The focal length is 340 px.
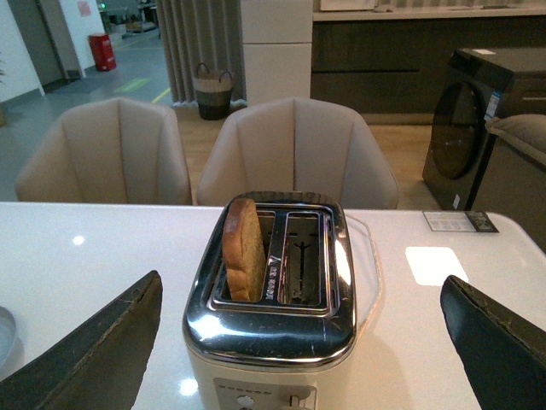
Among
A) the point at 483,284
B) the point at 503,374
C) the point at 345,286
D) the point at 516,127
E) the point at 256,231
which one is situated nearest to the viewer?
the point at 503,374

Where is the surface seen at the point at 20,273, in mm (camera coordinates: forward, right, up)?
(611, -459, -117)

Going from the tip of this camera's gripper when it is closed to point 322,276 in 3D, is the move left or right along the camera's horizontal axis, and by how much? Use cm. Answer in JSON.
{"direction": "right", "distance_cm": 3.9}

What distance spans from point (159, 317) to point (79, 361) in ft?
0.115

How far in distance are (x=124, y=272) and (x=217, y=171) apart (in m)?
0.336

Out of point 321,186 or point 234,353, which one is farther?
point 321,186

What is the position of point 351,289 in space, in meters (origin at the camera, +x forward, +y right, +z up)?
(0.314, 0.073, -0.074)

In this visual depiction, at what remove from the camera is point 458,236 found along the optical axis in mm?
687

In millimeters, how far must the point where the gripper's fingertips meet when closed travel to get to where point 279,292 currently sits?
218

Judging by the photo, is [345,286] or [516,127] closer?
[345,286]

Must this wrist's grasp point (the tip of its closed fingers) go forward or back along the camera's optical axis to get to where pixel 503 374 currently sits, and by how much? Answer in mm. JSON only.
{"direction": "back", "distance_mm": 24}

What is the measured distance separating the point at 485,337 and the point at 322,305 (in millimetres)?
221

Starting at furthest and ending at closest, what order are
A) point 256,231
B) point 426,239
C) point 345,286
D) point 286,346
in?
point 426,239, point 256,231, point 345,286, point 286,346

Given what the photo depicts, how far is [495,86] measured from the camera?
1.558 metres

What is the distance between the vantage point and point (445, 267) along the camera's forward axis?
0.611 meters

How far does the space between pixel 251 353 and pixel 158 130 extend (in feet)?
2.591

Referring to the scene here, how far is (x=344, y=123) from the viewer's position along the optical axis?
883mm

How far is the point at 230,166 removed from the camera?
2.857 feet

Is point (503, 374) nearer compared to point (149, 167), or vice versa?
point (503, 374)

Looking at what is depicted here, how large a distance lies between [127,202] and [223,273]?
0.797 m

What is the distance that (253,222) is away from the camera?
1.205 ft

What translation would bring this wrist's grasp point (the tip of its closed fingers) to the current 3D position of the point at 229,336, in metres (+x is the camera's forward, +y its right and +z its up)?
(0.174, -0.043, -0.081)

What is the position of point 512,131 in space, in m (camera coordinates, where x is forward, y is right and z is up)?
(1.397, 0.994, 0.320)

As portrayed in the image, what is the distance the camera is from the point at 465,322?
88 mm

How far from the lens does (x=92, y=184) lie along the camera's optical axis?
99.5 cm

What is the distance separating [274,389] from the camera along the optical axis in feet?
0.928

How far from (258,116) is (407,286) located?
55.9 cm
